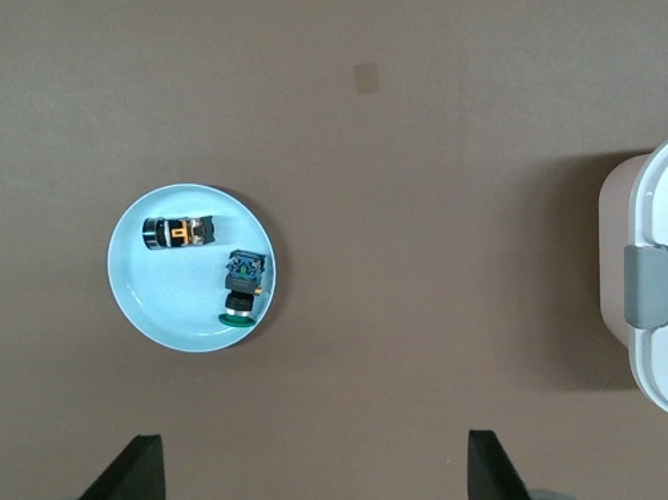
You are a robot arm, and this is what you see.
Is the gripper positioned left of the orange switch at (178, 230)?
(A) Yes
(B) No
(B)
Which way along the left-right axis of the frame is the green switch at (241, 285) from the hand?
(A) left
(B) right
(A)
up or down in the image to move the gripper toward the orange switch at (178, 230)?
(A) down
(B) up
(B)
